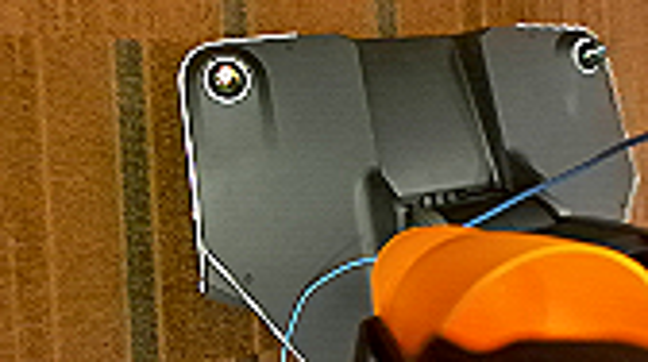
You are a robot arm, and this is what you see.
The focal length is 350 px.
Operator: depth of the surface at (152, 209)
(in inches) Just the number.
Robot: 25.8
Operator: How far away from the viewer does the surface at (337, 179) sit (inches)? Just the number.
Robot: 16.7
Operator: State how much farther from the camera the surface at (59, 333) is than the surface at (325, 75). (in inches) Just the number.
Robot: 7.1
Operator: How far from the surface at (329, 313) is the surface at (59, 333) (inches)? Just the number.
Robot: 21.4
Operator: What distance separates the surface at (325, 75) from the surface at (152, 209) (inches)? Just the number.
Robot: 17.0
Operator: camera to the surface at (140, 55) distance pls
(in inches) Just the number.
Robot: 25.7
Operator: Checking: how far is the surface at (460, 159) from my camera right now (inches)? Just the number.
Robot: 19.5
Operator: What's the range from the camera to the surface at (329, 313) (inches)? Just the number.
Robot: 15.6
